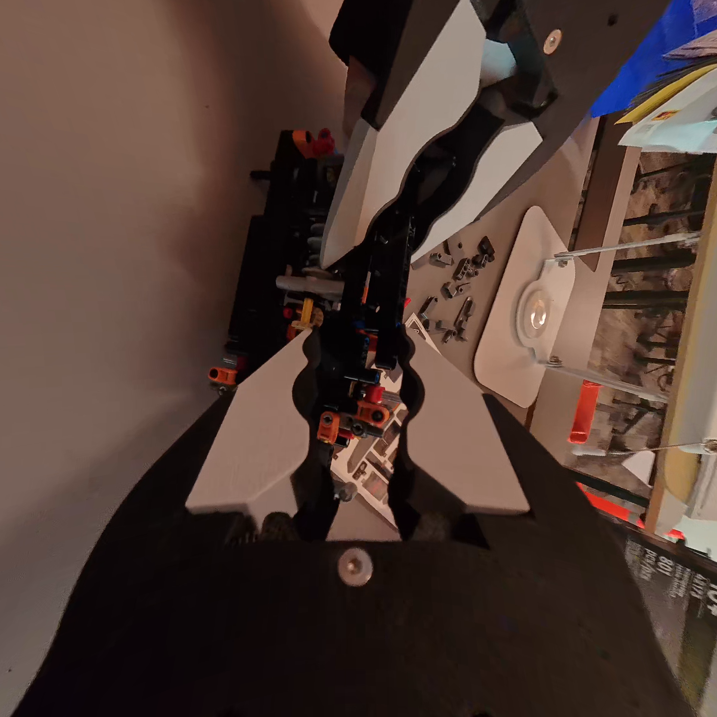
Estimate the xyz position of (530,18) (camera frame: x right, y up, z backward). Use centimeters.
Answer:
(5.4, 10.7, -9.5)

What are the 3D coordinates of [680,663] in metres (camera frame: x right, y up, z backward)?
(0.320, -0.303, -0.299)

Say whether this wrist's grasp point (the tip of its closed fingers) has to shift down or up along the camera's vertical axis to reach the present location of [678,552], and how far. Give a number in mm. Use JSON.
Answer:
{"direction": "down", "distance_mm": 226}

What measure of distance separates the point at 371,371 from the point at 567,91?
5.37 inches

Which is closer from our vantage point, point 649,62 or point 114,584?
point 114,584

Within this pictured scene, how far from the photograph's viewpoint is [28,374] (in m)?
0.142

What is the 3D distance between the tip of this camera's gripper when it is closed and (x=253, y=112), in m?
0.149

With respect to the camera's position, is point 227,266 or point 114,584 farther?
point 227,266

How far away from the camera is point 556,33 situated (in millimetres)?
101

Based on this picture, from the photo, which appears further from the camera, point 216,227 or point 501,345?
point 501,345

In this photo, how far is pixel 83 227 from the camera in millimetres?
146

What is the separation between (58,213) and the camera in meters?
0.140

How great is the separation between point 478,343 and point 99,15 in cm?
35.5

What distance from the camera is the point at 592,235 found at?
46.6 cm

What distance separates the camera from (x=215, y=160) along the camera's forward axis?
6.80 inches

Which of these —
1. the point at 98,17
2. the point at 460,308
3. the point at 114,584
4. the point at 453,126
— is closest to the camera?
the point at 114,584

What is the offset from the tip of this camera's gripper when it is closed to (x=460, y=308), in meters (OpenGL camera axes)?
(0.106, 0.037, -0.162)

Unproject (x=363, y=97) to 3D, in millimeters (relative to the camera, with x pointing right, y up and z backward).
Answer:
(2, 106, -123)

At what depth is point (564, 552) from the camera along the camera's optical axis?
55 mm

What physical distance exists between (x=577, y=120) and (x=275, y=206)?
0.486 feet

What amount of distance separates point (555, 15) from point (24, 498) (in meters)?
0.292

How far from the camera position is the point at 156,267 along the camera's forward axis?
164 mm

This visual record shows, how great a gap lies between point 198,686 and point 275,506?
2.9cm

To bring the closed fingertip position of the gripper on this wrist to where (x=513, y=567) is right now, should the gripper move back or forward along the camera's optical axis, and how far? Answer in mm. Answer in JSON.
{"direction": "back", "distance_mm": 103}

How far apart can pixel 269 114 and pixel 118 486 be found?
0.774ft

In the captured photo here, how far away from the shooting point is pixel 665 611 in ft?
1.042

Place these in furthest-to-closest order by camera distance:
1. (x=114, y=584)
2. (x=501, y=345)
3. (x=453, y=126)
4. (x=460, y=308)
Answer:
(x=501, y=345)
(x=460, y=308)
(x=453, y=126)
(x=114, y=584)
